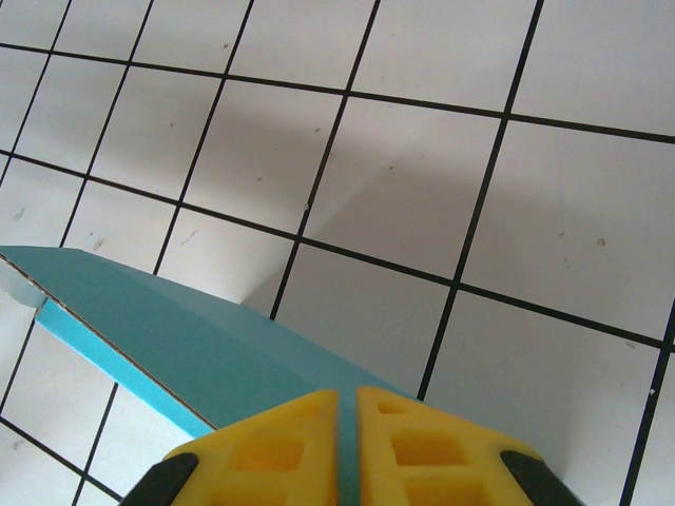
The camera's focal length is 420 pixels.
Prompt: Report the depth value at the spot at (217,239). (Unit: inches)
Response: About 11.2 inches

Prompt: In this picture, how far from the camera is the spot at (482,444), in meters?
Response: About 0.064 meters

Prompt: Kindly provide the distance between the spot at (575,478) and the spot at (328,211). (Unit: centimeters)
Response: About 19.0 centimeters

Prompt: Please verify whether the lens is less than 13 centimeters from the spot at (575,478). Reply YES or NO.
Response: NO

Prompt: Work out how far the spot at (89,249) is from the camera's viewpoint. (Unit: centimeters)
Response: About 32.1 centimeters

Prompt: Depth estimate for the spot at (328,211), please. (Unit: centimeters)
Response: About 26.1 centimeters

